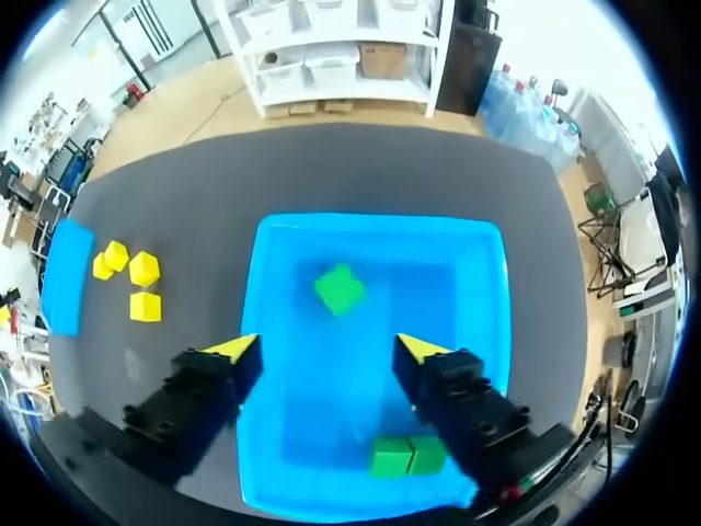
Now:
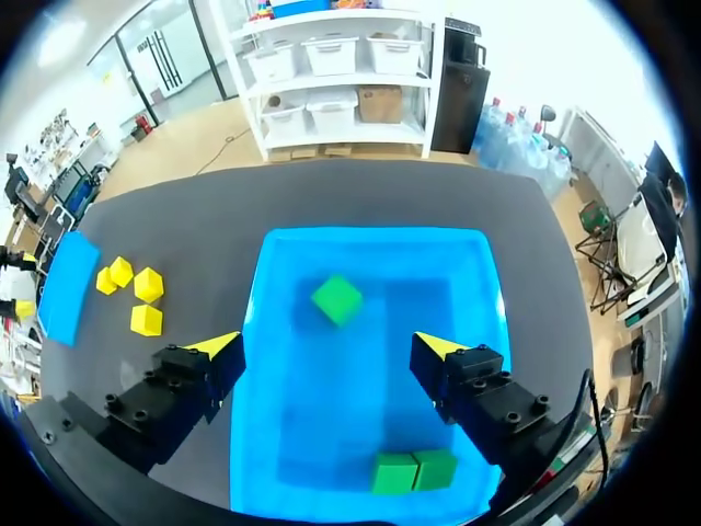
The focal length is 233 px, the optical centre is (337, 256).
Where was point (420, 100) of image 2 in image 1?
[425, 58]
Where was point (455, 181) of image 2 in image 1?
[466, 155]
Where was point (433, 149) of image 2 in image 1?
[437, 108]
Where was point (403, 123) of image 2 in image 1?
[407, 80]
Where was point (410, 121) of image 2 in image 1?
[414, 78]
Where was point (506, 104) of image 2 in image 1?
[516, 71]
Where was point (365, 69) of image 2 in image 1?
[368, 25]
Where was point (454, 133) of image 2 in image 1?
[460, 94]
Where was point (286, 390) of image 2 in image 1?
[288, 377]
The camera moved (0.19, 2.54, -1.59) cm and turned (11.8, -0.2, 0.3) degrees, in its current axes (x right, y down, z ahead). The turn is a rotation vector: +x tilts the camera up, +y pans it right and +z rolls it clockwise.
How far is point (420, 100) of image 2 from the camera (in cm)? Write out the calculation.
Match in image 1: (425, 58)
Lens distortion: too large to triangulate
Depth by eye ≈ 128.1 cm
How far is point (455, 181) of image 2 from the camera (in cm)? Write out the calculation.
Match in image 1: (466, 155)
Lens distortion: too large to triangulate
Depth by eye ≈ 27.6 cm
